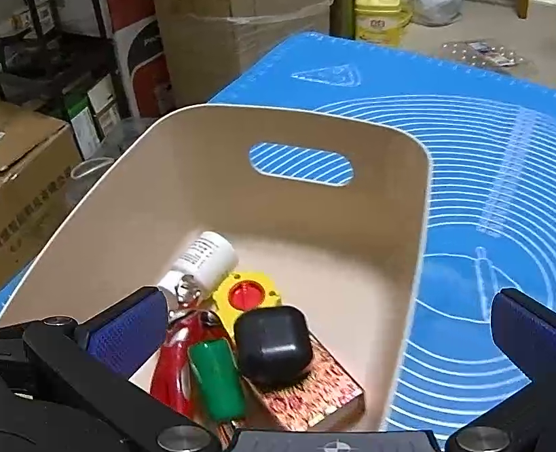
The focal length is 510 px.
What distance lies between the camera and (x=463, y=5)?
1.824 metres

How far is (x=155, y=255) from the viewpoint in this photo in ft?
1.274

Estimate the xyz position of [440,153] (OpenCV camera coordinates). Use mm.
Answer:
(165, -72, 492)

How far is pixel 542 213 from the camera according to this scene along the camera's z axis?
41.9 cm

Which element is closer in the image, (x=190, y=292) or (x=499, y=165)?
(x=190, y=292)

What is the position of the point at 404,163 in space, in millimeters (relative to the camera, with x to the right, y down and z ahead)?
(85, -42, 334)

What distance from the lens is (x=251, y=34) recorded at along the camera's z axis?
1046 mm

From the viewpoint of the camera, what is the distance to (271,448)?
0.059m

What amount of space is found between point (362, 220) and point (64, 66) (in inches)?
36.84

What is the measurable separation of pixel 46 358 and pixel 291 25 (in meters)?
1.180

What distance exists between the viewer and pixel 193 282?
0.357 m

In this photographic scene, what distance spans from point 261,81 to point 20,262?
703mm

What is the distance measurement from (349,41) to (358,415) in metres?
0.537

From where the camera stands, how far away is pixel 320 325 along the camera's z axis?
1.213ft

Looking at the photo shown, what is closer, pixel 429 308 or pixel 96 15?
pixel 429 308

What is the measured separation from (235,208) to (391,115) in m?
0.230

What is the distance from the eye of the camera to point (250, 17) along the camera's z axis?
3.343ft

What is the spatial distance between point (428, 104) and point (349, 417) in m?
0.388

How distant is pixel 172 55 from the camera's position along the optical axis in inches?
45.94

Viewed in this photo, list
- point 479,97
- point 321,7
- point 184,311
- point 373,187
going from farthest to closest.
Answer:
point 321,7
point 479,97
point 373,187
point 184,311

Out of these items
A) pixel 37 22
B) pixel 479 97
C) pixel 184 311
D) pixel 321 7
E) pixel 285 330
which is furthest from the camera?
pixel 321 7

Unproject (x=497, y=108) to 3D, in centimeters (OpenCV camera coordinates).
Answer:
(25.4, -13.4, 53.8)

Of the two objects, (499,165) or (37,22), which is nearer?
(499,165)
